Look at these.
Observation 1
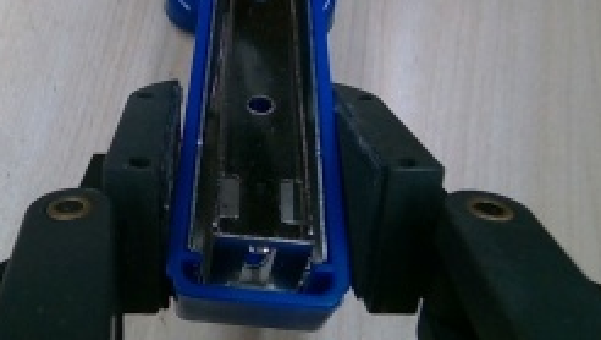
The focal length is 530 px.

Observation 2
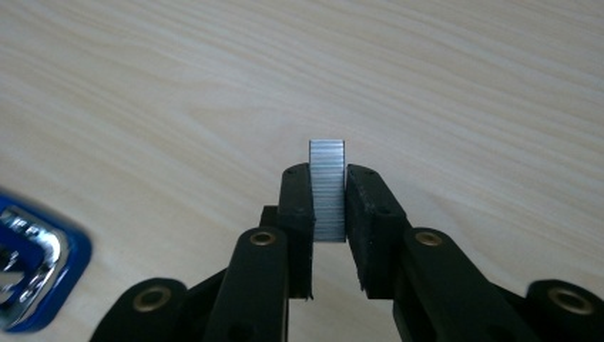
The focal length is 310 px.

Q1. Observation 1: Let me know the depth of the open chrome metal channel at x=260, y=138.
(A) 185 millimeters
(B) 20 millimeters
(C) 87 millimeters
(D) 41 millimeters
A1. (C) 87 millimeters

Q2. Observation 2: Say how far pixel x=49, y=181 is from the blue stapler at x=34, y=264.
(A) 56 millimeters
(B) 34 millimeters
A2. (A) 56 millimeters

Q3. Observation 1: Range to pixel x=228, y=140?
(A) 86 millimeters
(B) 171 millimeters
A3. (A) 86 millimeters

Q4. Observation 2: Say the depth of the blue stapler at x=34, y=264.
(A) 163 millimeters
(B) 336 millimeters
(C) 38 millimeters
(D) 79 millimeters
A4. (A) 163 millimeters

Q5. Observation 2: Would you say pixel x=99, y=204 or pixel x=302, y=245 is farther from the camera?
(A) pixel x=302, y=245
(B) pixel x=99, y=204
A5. (B) pixel x=99, y=204

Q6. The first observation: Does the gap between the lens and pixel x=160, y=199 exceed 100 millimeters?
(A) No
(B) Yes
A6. (A) No

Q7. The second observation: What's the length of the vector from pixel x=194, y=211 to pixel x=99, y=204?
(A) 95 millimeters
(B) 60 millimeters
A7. (B) 60 millimeters

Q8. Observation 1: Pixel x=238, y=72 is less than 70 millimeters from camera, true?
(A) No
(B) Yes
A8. (A) No

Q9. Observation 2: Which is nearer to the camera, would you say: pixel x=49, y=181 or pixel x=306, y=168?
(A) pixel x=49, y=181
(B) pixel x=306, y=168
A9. (B) pixel x=306, y=168

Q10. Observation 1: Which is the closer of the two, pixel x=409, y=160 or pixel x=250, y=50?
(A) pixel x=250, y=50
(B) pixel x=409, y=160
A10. (B) pixel x=409, y=160

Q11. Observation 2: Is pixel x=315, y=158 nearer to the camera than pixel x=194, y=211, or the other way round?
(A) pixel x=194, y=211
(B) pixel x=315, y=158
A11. (B) pixel x=315, y=158

